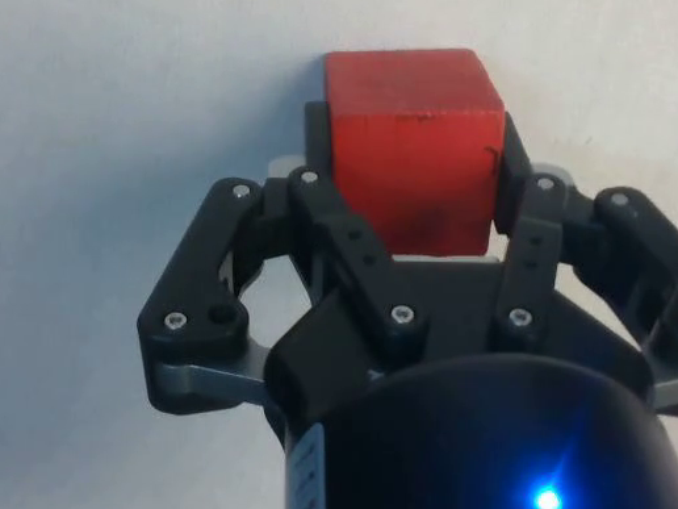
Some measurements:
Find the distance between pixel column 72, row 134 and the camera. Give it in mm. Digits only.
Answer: 275
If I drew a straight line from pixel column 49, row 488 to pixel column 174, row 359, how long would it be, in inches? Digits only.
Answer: 10.2
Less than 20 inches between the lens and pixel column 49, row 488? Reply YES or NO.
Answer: YES
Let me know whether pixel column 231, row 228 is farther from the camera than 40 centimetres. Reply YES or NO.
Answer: NO
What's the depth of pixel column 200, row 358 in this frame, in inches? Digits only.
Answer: 6.0
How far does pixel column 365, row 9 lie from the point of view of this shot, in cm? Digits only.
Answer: 25.8
